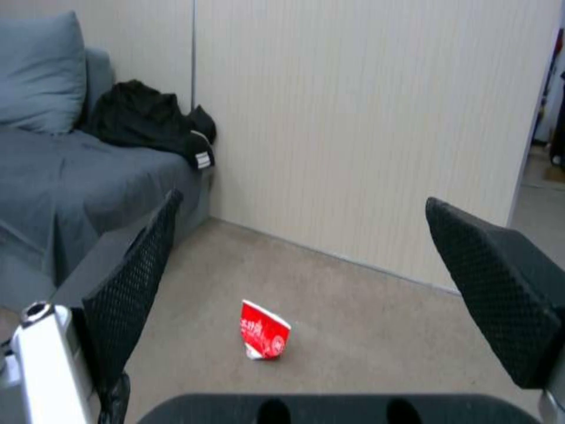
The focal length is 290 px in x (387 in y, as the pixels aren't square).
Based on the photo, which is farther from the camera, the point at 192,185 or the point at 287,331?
the point at 192,185

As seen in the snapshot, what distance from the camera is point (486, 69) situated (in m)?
0.959

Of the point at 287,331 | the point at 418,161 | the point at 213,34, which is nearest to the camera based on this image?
the point at 287,331

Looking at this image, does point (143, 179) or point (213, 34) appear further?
point (213, 34)

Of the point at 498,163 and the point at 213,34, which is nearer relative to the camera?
the point at 498,163

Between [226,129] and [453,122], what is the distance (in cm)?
91.2

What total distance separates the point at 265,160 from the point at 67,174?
2.356 ft

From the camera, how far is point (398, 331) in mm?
900

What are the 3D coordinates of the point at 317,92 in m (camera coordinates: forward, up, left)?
(1.152, 0.367, -0.135)

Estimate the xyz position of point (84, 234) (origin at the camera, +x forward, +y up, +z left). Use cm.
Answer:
(69.0, -3.6, 48.1)

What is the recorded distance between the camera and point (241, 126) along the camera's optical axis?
128.3cm

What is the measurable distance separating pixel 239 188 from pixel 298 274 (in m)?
0.439

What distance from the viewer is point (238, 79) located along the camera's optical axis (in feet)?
4.079

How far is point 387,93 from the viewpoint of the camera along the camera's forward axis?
1072 millimetres

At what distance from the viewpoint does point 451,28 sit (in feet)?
3.188

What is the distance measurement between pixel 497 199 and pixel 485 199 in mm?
38

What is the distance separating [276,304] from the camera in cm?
94.9

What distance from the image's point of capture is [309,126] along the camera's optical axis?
1.188 meters

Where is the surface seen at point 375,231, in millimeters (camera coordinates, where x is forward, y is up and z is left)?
(1176, -53, -374)

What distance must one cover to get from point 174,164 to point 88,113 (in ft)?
1.936

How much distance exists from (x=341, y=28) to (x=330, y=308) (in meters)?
0.773

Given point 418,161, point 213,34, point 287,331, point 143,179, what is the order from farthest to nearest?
1. point 213,34
2. point 418,161
3. point 143,179
4. point 287,331

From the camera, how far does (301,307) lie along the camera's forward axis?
3.120 feet
